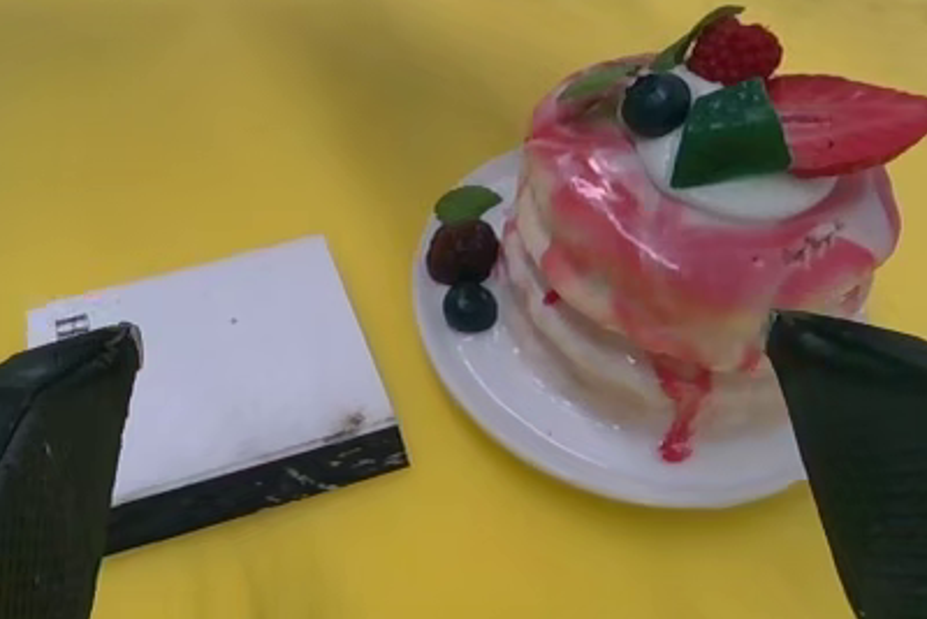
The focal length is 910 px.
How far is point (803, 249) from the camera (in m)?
0.181
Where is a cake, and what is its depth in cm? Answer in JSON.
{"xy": [701, 193], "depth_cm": 18.4}
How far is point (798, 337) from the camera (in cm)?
9.4
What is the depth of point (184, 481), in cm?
21.4
